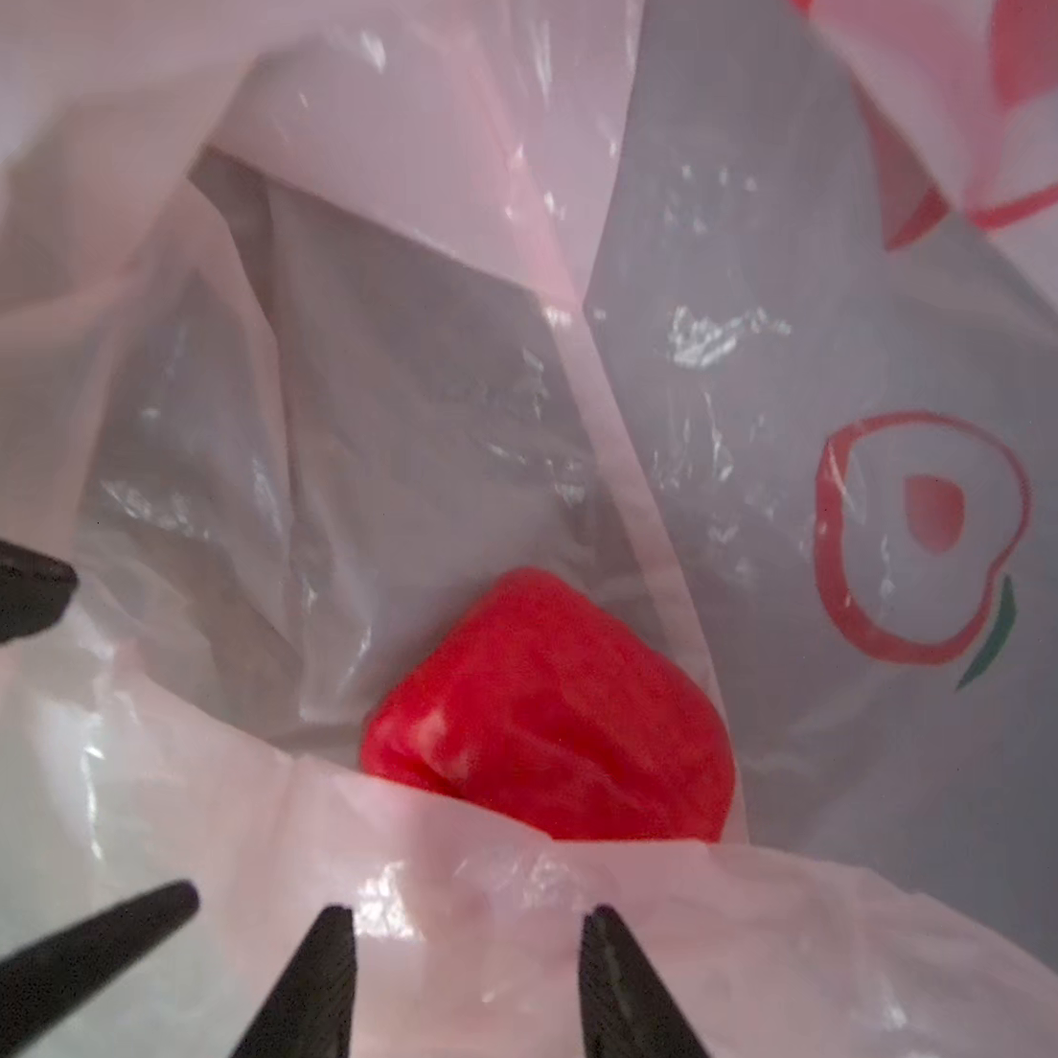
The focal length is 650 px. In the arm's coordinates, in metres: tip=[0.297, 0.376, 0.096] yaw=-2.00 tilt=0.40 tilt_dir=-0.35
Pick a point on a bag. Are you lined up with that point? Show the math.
Bag: pixel (899, 331)
Where the gripper would land: (504, 754)
Offset right in the picture ≈ 0.102 m
Offset up in the picture ≈ 0.104 m
Picture right, in the arm's axes = (cos(yaw), sin(yaw)) = (cos(-2.00), sin(-2.00)) = (-0.416, -0.909)
Picture up, in the arm's axes = (-sin(yaw), cos(yaw)) = (0.909, -0.416)
Move = offset right · picture right + offset up · picture up = 0.102 · (-0.416, -0.909) + 0.104 · (0.909, -0.416) = (0.052, -0.136) m
Target = tip + move = (0.297, 0.376) + (0.052, -0.136) = (0.349, 0.240) m
Length of the move = √(0.052² + (-0.136)²) = 0.146 m
Lined up (within 0.02 m)? 0.146 ≥ 0.02, so no
